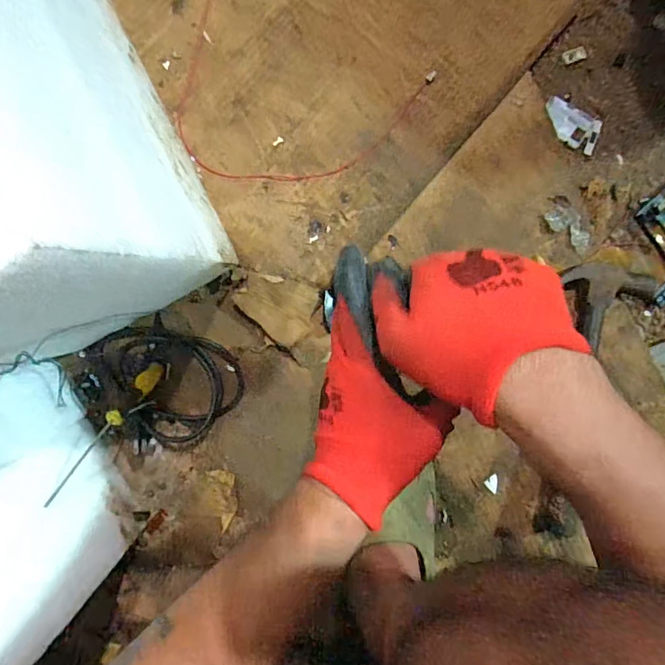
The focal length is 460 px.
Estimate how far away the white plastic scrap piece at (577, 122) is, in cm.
54.1
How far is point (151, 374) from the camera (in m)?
0.517
